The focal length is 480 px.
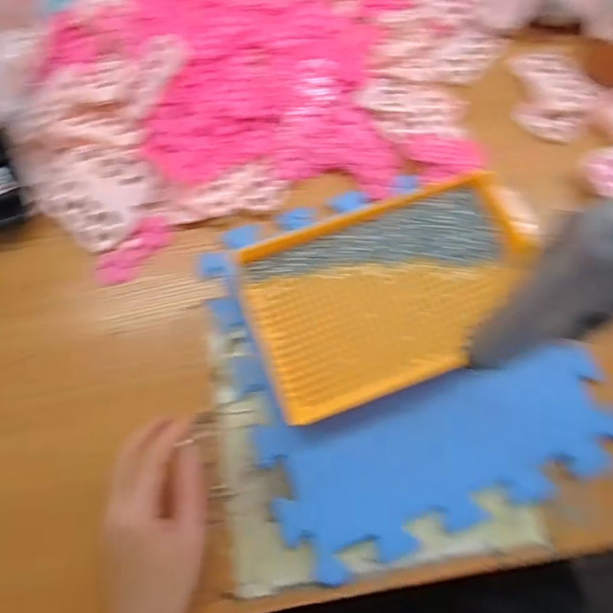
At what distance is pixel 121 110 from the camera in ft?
1.482

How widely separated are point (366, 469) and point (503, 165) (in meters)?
0.331

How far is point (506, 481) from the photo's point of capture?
41.2 centimetres

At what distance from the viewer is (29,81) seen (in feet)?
1.426

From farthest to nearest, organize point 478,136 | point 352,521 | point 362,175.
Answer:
point 478,136, point 362,175, point 352,521

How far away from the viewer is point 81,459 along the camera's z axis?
39.0 cm

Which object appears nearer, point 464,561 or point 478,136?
point 464,561

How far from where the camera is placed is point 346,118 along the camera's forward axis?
0.477 meters

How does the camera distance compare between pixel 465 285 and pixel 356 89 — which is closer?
pixel 465 285

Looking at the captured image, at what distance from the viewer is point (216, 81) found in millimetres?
458

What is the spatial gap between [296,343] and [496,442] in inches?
6.86

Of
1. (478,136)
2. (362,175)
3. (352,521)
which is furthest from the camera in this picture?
(478,136)

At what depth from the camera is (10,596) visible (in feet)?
1.193

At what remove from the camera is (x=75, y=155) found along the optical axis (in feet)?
1.443

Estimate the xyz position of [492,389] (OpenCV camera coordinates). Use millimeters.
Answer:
(148, 63, 423)

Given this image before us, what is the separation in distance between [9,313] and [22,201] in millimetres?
109

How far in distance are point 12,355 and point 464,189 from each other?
1.413ft

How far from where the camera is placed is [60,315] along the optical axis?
1.380ft

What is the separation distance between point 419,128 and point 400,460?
1.033 feet

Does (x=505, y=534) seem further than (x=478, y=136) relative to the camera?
No

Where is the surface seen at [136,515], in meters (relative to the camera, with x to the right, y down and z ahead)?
(-0.115, 0.137, 0.333)

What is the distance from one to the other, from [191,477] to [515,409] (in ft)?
0.859

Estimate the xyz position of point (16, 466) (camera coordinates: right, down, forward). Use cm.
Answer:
(-23.4, 12.6, 38.5)
